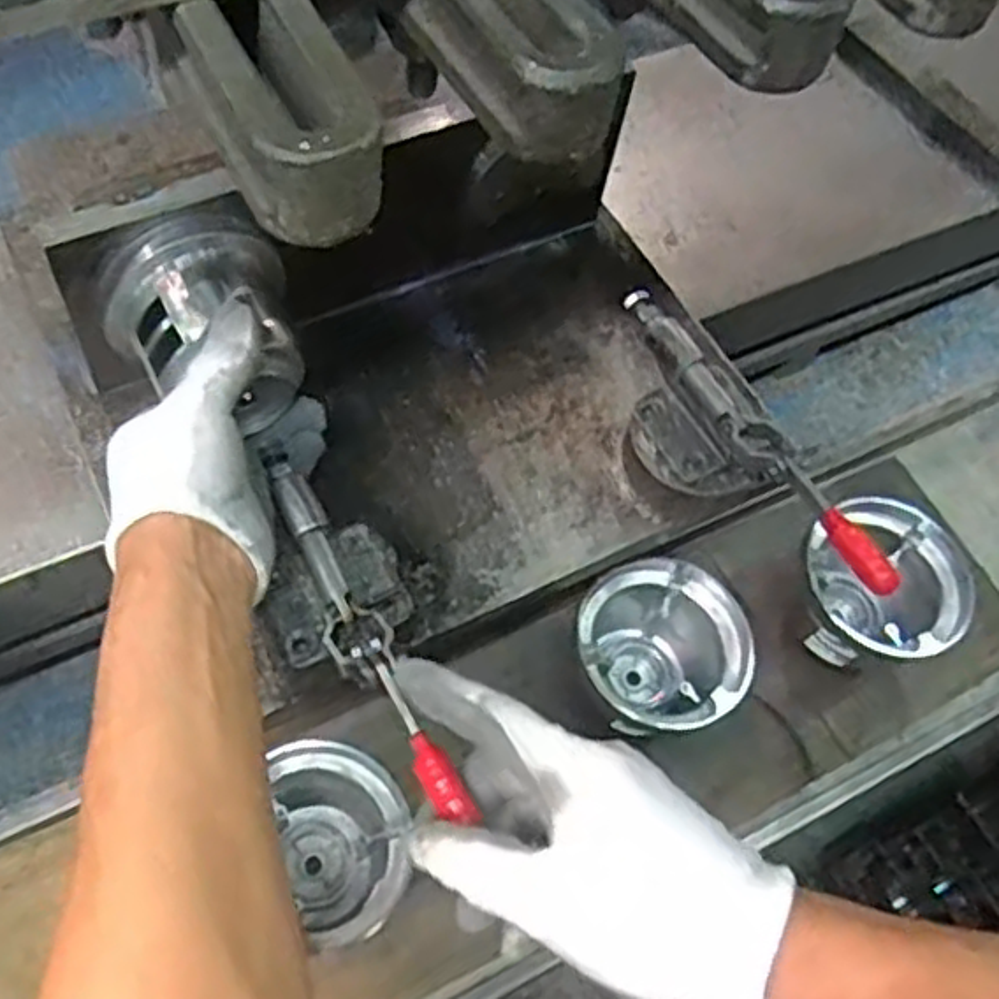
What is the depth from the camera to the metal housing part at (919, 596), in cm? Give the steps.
Edges: (806, 578), (975, 578)
True size across the line of sight ≈ 10.0 cm
Apparent size = 975 − 806 = 169 px
Focal length ≈ 1000 px
Distance from the camera = focal length × true size / apparent size = 1000 × 10.0 / 169 = 59.2 cm
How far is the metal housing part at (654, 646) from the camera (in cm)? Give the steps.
Edges: (576, 643), (756, 645)
True size across the line of sight ≈ 10.4 cm
Apparent size = √((756 − 576)² + (645 − 643)²) = 180 px
Distance from the camera = focal length × true size / apparent size = 1000 × 10.4 / 180 = 57.8 cm
